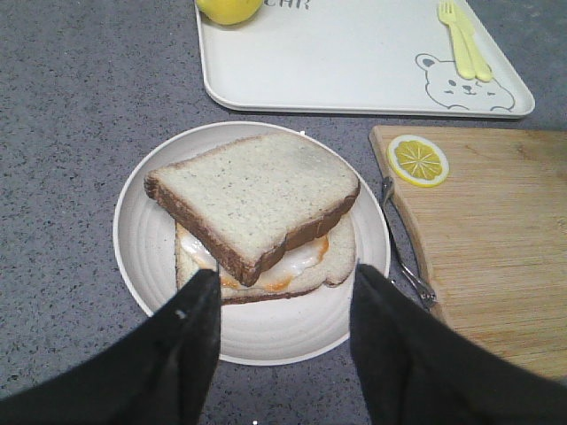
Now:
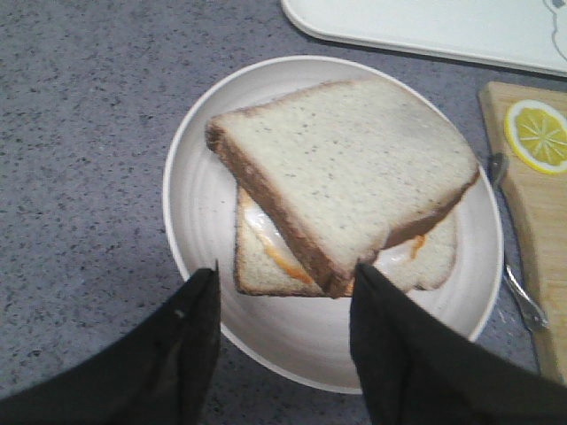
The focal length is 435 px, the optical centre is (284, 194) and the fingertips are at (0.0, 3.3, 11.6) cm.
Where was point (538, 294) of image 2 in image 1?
[427, 277]
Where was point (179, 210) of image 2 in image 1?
[128, 250]
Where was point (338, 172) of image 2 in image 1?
[249, 198]
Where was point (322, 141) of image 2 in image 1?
[236, 179]
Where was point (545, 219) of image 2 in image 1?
[426, 220]
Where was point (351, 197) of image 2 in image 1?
[258, 213]
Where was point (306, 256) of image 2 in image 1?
[224, 258]
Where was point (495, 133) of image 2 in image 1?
[383, 163]
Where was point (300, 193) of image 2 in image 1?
[218, 215]
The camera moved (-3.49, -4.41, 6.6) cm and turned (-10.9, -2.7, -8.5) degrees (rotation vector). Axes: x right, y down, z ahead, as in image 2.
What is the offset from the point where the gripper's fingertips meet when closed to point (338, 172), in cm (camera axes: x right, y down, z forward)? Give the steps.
Match in image 1: (249, 198)
Lens distortion: small
Without the rotation = (249, 198) rotated by (10.9, 2.7, 8.5) degrees = (275, 111)
Disparity in x = 275 - 338 = -63 px
Pixels from centre = 275 - 284 = -9 px
Depth = (focal length * move right - pixels from centre * move ahead) / disparity = (435 * (-3.49) - (-9) * 6.6) / (-63) = (-1518.15 - (-59.4)) / (-63) = -1458.75 / (-63) = 23.2 cm
Right of the camera = (x - centre x) * depth / focal length = (338 - 284) * 23.2 / 435 = 2.9 cm
Down from the camera = (y - centre y) * depth / focal length = (172 - 194) * 23.2 / 435 = -1.2 cm
Offset = (right, down, depth) - fingertips = (2.9, -1.2, 23.2) - (0.0, 3.3, 11.6) = (2.9, -4.5, 11.6) cm
Is that point where the fingertips would close? no
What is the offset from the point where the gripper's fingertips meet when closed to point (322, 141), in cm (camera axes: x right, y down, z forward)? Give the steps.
Match in image 1: (236, 179)
Lens distortion: small
Without the rotation = (236, 179) rotated by (10.9, 2.7, 8.5) degrees = (265, 89)
Disparity in x = 265 - 322 = -57 px
Pixels from centre = 265 - 284 = -19 px
Depth = (focal length * move right - pixels from centre * move ahead) / disparity = (435 * (-3.49) - (-19) * 6.6) / (-57) = (-1518.15 - (-125.4)) / (-57) = -1392.75 / (-57) = 24.4 cm
Right of the camera = (x - centre x) * depth / focal length = (322 - 284) * 24.4 / 435 = 2.1 cm
Down from the camera = (y - centre y) * depth / focal length = (141 - 194) * 24.4 / 435 = -3.0 cm
Offset = (right, down, depth) - fingertips = (2.1, -3.0, 24.4) - (0.0, 3.3, 11.6) = (2.1, -6.3, 12.8) cm
Is that point where the fingertips would close? no
